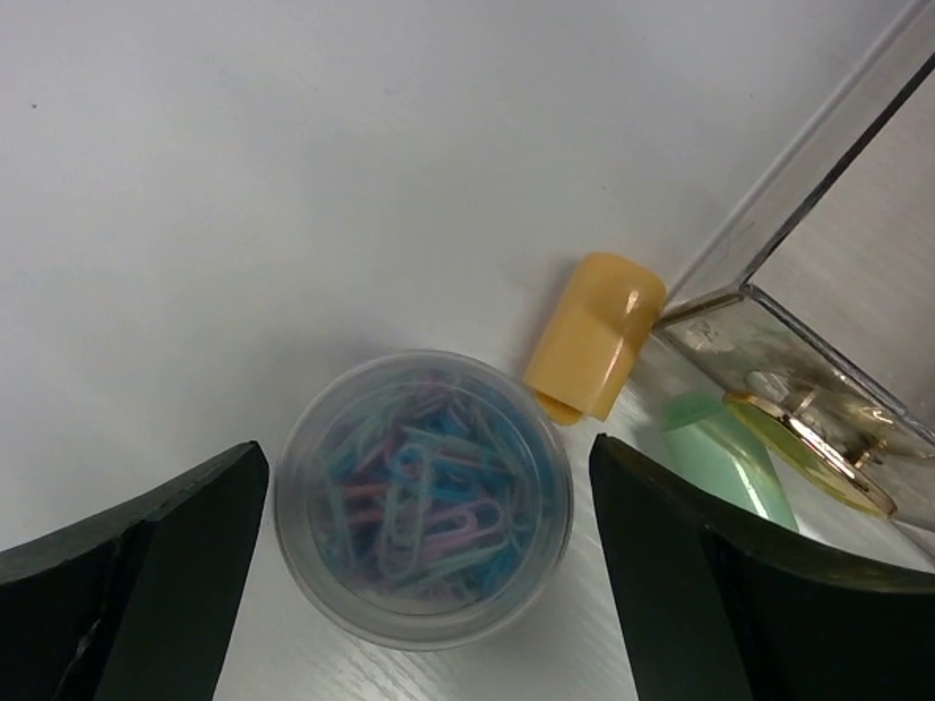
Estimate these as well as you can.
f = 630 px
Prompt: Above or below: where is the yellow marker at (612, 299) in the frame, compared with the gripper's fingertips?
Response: above

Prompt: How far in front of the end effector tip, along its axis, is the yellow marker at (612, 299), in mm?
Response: 35 mm

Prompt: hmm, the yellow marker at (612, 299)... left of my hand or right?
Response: right

